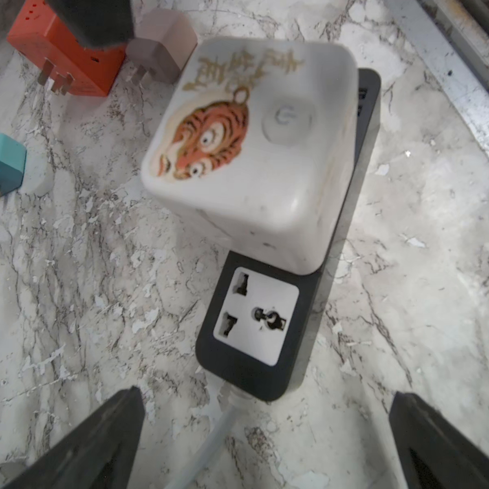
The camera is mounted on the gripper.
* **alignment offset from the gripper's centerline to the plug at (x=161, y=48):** 8 centimeters left and 12 centimeters up
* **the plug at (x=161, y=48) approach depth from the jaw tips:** 19 centimeters
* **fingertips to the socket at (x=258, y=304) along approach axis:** 4 centimeters
